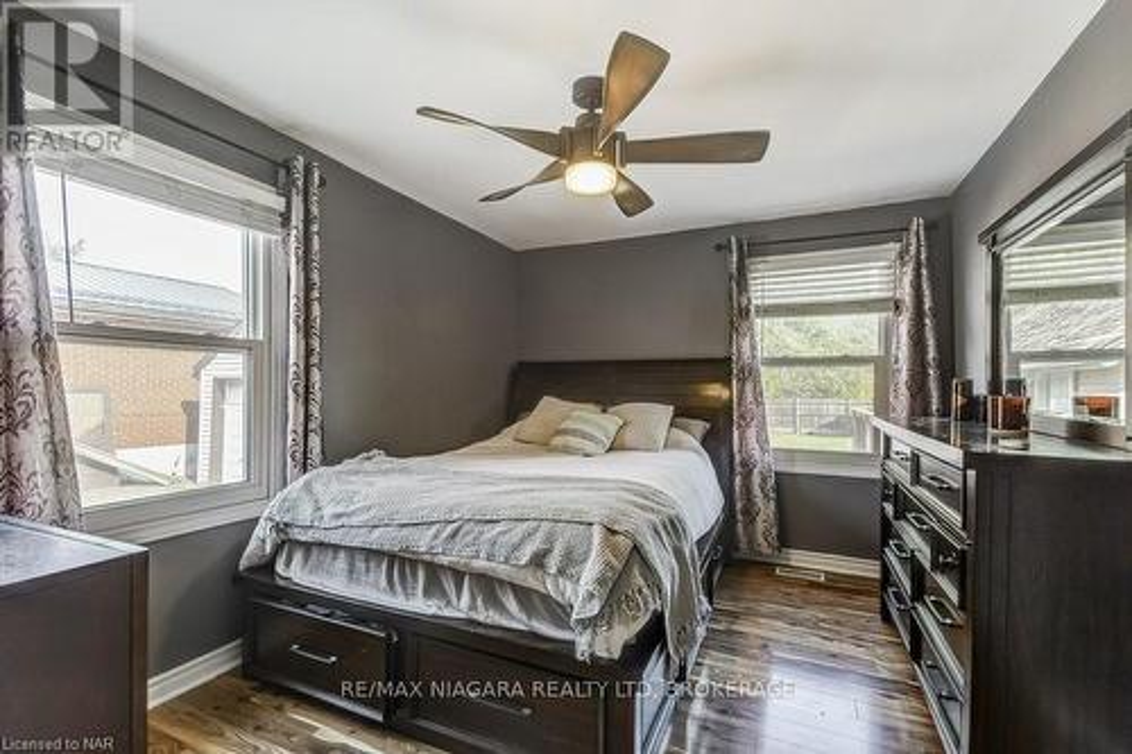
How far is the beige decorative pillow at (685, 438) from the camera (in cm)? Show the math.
Opposite edges: (665, 443), (702, 446)
Real size ≈ 23.6 cm
Apparent size = √((702 - 665)² + (446 - 443)²) = 37 px
Focal length ≈ 530 px
Distance = focal length · real size / apparent size = 530 · 23.6 / 37 = 338.1 cm
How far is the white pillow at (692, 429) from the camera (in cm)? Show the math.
Opposite edges: (673, 417), (706, 436)
Real size ≈ 25.3 cm
Apparent size = √((706 - 673)² + (436 - 417)²) = 38 px
Distance = focal length · real size / apparent size = 530 · 25.3 / 38 = 352.9 cm
